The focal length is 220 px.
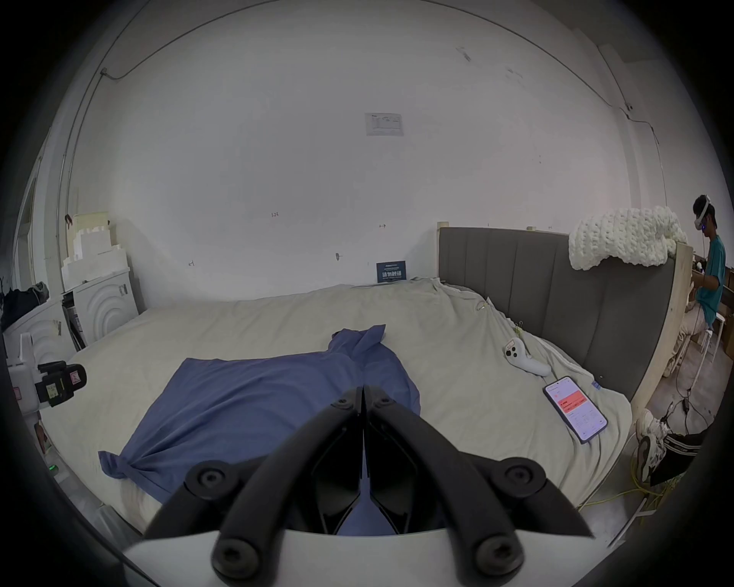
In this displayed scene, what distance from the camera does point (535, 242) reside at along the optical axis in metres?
0.48

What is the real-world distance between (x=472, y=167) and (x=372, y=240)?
2.748ft

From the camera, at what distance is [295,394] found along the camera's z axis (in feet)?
1.38

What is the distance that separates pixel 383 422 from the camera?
0.07 metres

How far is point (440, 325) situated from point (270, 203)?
3.565ft

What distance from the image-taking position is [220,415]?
0.34 m

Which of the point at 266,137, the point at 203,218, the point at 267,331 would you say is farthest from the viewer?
the point at 203,218

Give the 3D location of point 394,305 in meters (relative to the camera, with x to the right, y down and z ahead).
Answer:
(0.107, 0.044, 0.855)

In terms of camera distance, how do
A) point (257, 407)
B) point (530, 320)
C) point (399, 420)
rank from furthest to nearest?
point (530, 320)
point (257, 407)
point (399, 420)

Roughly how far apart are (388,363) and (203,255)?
1308 mm

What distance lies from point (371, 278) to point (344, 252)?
0.22 m

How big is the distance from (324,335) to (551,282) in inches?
26.52

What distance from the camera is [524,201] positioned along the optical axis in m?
1.26

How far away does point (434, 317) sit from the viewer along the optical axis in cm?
71.0

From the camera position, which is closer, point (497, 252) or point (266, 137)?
point (497, 252)

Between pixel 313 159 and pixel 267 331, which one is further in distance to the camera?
pixel 313 159

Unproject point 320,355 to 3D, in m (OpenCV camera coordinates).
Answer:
(-0.120, 0.158, 0.533)

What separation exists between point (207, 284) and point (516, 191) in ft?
7.32

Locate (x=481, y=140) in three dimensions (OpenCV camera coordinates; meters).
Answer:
(0.779, -1.046, 1.102)

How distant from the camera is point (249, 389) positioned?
16.62 inches

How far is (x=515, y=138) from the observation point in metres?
1.10

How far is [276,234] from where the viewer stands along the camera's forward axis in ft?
3.76

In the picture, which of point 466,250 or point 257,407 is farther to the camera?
point 466,250
